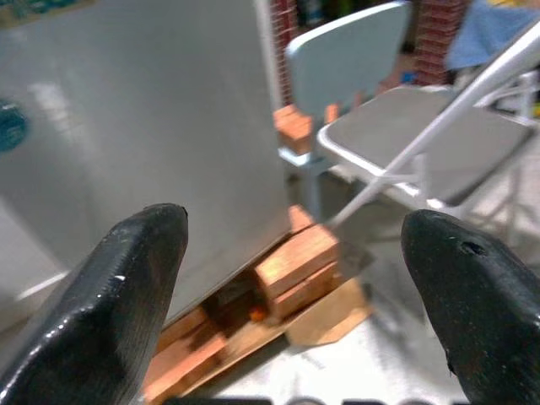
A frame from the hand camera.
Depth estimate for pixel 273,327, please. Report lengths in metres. 0.896 metres
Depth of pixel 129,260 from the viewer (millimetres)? 67 millimetres
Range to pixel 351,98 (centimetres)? 88.6 centimetres
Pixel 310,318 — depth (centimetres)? 84.7 centimetres
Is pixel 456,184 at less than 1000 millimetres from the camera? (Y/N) Y
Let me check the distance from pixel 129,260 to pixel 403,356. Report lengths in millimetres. 890 millimetres
